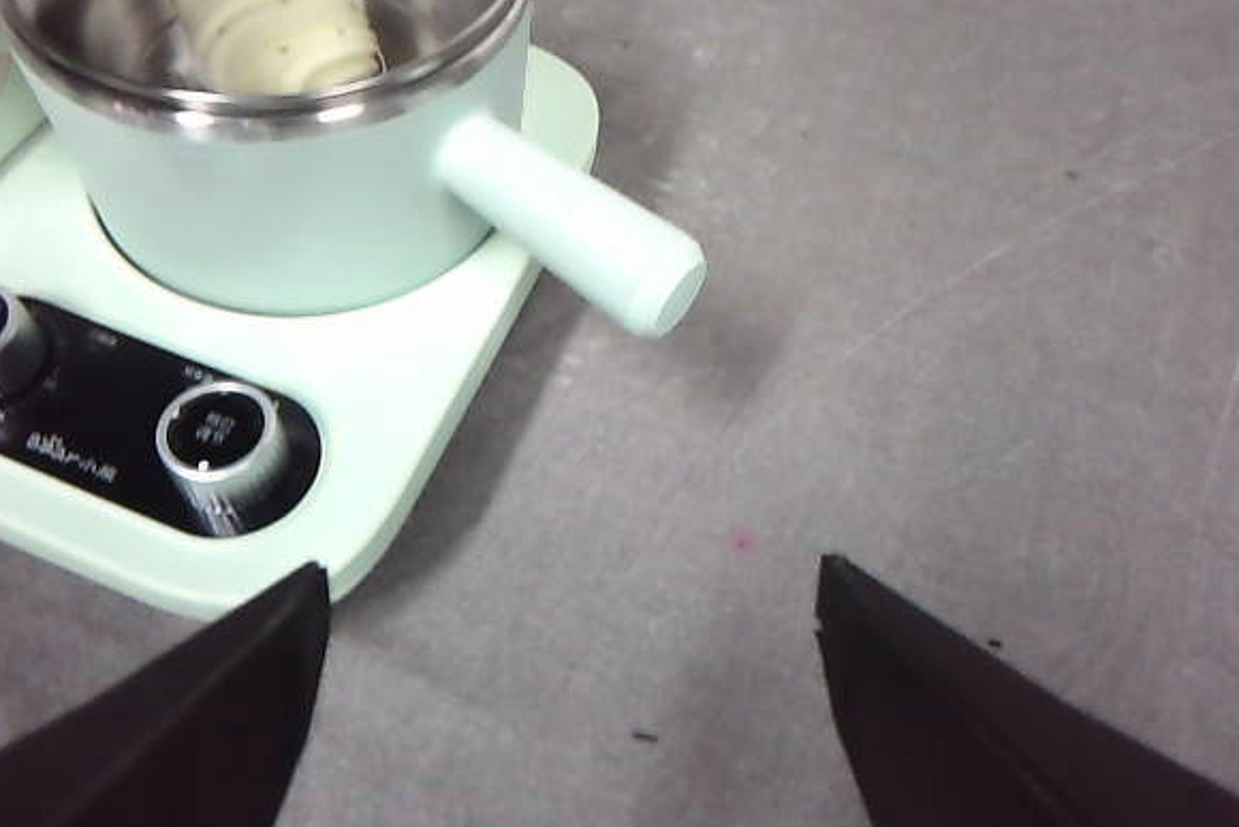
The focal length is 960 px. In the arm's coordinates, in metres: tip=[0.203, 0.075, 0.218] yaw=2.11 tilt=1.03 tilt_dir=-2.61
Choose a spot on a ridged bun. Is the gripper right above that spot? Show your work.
Ridged bun: at (280, 1)
Spot straight below the gripper: below the picture
Gap right in the picture ≈ -0.089 m
Gap up in the picture ≈ 0.214 m
Picture right, in the arm's axes = (cos(yaw), sin(yaw)) = (cos(2.11), sin(2.11)) = (-0.513, 0.858)
Picture up, in the arm's axes = (-sin(yaw), cos(yaw)) = (-0.858, -0.513)
Move = gap right * picture right + gap up * picture up = -0.089 * (-0.513, 0.858) + 0.214 * (-0.858, -0.513) = (-0.138, -0.186) m
Target = tip + move = (0.203, 0.075) + (-0.138, -0.186) = (0.065, -0.111) m
Length of the move = sqrt((-0.138)^2 + (-0.186)^2) = 0.232 m
Lined up (within 0.02 m)? 0.232 >= 0.02, so no
